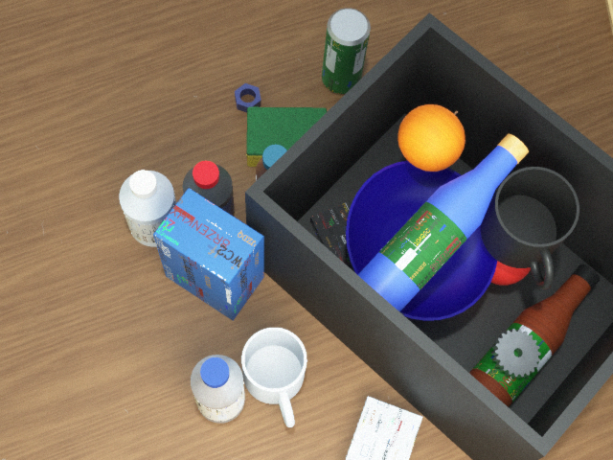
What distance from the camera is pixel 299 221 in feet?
4.188

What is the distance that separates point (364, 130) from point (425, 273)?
0.236 metres

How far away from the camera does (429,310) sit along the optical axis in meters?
1.154

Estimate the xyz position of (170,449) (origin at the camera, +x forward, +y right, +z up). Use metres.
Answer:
(1.178, -0.158, -0.257)

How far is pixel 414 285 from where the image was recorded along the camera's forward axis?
106.4 centimetres

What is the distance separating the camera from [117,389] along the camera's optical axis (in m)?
1.199

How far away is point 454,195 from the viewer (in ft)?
3.498

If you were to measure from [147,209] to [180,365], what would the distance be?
0.641ft

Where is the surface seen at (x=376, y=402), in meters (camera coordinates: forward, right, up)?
(1.181, 0.082, -0.203)

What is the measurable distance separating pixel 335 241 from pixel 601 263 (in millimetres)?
329

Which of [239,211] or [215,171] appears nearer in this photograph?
[215,171]

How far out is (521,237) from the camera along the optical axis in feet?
3.819

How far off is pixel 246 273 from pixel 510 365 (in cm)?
31.8

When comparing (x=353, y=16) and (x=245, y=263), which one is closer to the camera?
(x=245, y=263)

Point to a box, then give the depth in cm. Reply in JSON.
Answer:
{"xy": [211, 253], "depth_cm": 109.4}

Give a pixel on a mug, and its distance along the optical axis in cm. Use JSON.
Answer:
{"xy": [274, 368], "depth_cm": 121.1}

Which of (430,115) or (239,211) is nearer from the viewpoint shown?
(430,115)

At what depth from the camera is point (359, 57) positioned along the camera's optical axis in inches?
49.45

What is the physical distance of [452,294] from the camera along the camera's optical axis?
1.172 metres
